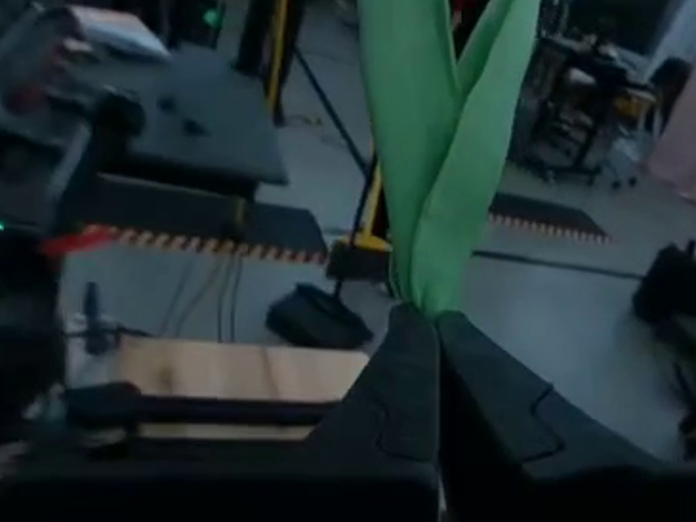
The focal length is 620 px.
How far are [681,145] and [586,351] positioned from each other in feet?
8.881

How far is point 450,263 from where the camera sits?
113 mm

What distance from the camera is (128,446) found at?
0.589 m

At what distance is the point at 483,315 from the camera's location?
258.3 centimetres

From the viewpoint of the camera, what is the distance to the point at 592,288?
3067 mm

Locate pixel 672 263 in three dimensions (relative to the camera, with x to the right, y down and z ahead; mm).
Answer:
(1521, 14, 2822)

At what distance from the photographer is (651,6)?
3931mm

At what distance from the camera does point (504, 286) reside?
2.835 metres

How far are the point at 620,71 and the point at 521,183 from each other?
3.437ft

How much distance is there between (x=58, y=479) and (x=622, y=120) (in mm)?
4984

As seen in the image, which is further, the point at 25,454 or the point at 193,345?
the point at 193,345

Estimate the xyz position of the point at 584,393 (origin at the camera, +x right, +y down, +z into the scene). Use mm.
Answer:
(895, 500, 2316)

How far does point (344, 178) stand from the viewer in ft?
10.969

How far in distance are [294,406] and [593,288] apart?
2.718 metres

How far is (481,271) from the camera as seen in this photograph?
290.1 centimetres

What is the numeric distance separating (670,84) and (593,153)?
0.816m

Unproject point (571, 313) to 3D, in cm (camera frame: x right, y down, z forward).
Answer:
(102.7, 24.0, 280.5)

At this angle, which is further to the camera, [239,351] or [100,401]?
[239,351]

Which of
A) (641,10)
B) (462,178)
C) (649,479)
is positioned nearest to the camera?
(649,479)

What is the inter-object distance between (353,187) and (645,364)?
5.401ft

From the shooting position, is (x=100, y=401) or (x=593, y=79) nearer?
(x=100, y=401)

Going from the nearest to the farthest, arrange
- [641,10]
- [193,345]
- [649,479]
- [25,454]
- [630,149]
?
1. [649,479]
2. [25,454]
3. [193,345]
4. [641,10]
5. [630,149]

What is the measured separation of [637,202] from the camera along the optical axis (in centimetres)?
440.9
